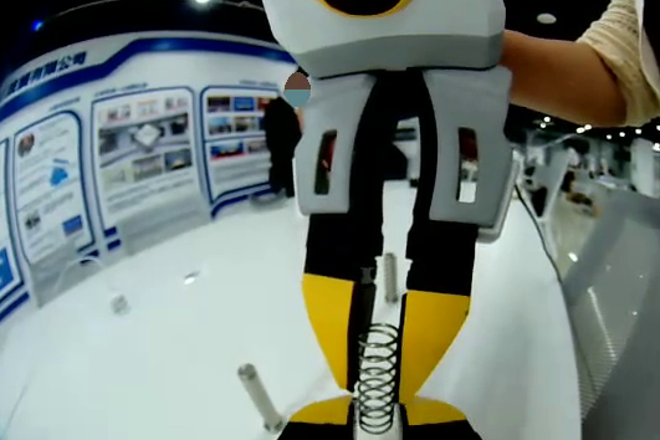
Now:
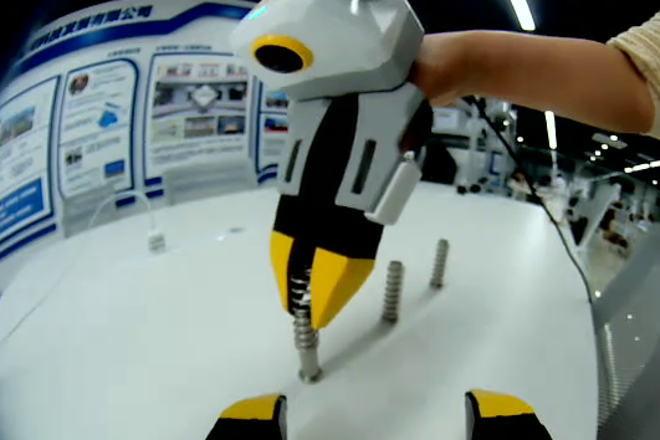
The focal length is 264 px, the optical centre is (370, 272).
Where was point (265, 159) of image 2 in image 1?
[217, 188]
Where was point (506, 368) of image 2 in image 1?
[475, 379]
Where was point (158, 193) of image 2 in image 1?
[116, 243]
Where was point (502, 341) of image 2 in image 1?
[469, 349]
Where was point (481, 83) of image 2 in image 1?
moved
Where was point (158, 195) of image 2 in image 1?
[117, 246]
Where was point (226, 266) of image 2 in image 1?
[187, 318]
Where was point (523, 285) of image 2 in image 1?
[486, 278]
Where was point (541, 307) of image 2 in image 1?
[507, 299]
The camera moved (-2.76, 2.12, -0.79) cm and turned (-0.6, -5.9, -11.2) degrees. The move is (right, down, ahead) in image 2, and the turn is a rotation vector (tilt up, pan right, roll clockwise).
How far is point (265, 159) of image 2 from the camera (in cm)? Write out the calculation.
Same point in image 1: (217, 188)
Lens distortion: too large to triangulate
Estimated depth ~ 207.0 cm
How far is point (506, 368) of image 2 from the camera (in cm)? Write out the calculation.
Same point in image 1: (475, 379)
Lens distortion: too large to triangulate
Estimated depth ~ 18.8 cm
